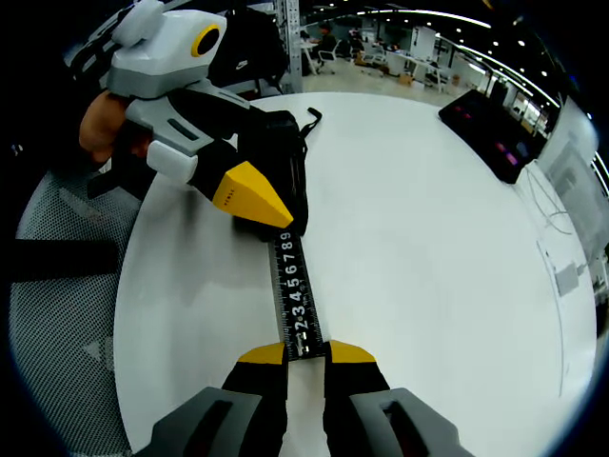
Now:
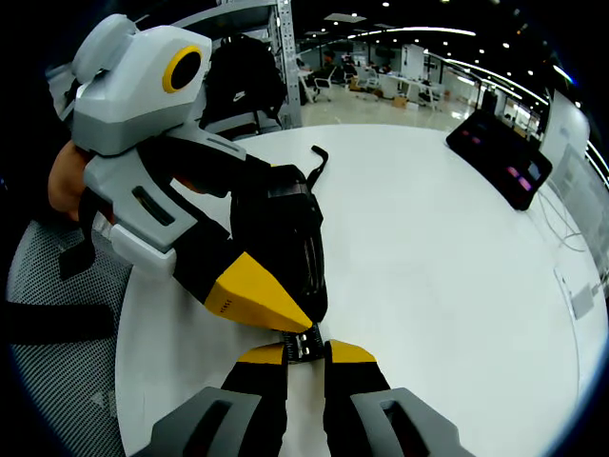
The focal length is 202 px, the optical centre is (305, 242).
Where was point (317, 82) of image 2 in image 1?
[321, 54]
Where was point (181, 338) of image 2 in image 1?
[181, 262]
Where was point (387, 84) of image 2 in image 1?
[394, 61]
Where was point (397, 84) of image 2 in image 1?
[404, 62]
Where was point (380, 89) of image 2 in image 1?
[386, 65]
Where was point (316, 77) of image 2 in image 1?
[320, 49]
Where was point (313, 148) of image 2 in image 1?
[309, 109]
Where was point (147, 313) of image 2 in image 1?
[150, 247]
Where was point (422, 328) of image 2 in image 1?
[397, 257]
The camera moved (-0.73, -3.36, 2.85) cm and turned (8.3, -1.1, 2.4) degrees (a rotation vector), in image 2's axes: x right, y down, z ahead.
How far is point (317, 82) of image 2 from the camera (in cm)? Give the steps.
Match in image 1: (321, 54)
Lens distortion: too large to triangulate
Estimated depth ≈ 298.5 cm
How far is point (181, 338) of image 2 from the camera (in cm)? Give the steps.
Match in image 1: (181, 262)
Lens distortion: too large to triangulate
Estimated depth ≈ 13.5 cm
